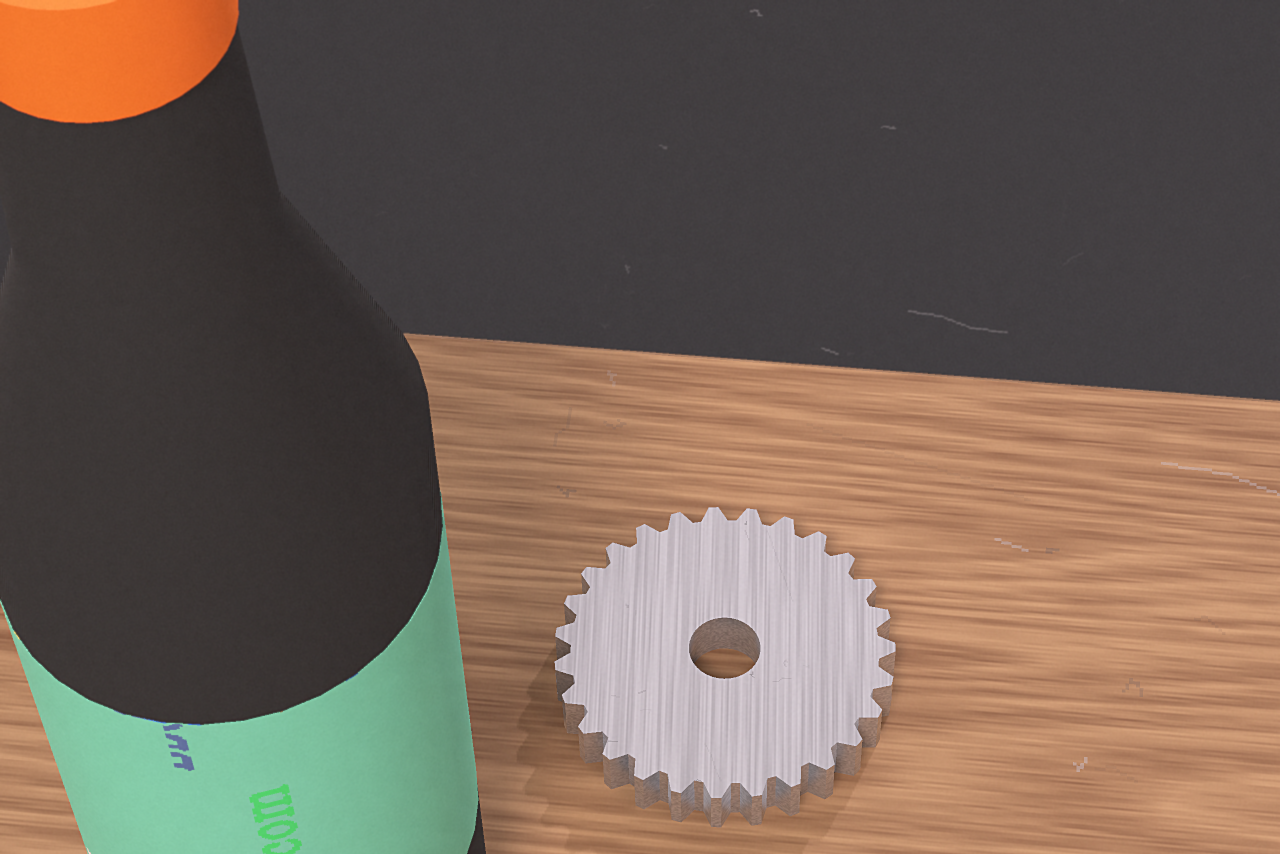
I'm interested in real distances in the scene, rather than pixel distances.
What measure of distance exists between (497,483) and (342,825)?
140 mm

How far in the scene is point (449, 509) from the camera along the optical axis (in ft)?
1.818

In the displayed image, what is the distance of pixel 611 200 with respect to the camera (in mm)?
1401

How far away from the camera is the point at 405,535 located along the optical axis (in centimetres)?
39.1

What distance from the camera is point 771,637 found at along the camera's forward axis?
52.5 cm

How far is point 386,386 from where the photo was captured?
0.383 meters

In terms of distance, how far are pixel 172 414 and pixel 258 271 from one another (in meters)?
0.020

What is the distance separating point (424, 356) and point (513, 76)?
88.5 centimetres

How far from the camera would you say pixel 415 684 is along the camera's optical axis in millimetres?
416

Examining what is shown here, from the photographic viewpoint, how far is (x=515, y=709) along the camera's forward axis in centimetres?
53.0

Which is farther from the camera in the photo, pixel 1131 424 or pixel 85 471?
pixel 1131 424

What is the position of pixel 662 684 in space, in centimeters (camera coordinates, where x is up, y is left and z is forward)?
(-4.3, -0.4, 52.0)

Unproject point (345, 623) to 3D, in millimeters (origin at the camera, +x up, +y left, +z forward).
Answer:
(-25, 37, 390)

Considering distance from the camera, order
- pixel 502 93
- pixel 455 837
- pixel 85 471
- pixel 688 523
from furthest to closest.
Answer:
pixel 502 93
pixel 688 523
pixel 455 837
pixel 85 471

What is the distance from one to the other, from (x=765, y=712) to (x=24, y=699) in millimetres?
128

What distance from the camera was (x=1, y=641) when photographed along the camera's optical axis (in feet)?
1.770

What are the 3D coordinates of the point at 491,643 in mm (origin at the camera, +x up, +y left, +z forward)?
(-38, 26, 537)

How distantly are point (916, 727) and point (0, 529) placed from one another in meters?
0.196

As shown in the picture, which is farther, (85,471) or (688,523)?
(688,523)

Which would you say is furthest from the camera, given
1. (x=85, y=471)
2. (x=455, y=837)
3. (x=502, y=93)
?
(x=502, y=93)

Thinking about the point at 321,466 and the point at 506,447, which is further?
the point at 506,447

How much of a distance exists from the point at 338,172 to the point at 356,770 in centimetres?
101.5

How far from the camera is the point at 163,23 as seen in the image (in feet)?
1.041
